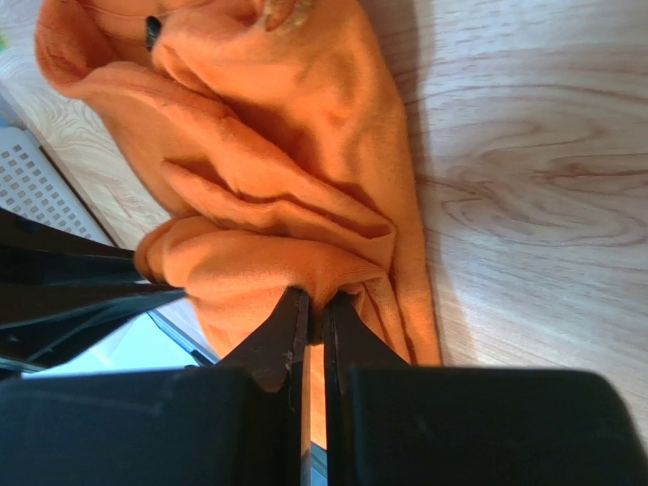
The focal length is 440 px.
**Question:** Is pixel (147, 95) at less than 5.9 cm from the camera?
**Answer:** No.

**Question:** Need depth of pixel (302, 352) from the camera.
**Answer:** 8.8 cm.

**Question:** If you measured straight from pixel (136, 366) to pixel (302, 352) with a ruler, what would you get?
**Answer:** 91.4 cm.

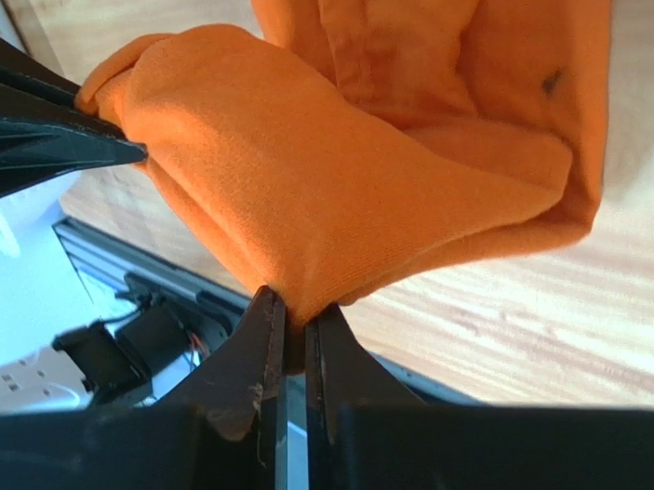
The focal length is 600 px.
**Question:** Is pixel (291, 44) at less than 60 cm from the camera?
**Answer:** Yes.

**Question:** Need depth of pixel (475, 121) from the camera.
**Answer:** 23.2 cm.

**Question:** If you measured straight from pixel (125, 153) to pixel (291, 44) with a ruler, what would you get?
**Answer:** 9.0 cm.

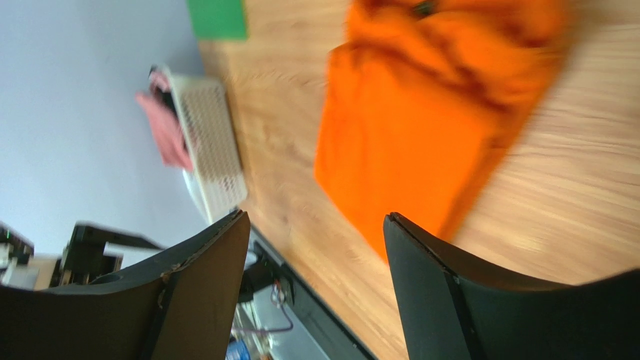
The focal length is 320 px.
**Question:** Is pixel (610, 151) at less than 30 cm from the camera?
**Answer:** Yes.

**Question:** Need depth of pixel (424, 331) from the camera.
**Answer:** 9.2 cm.

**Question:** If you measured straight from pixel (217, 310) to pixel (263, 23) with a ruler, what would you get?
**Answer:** 42.4 cm.

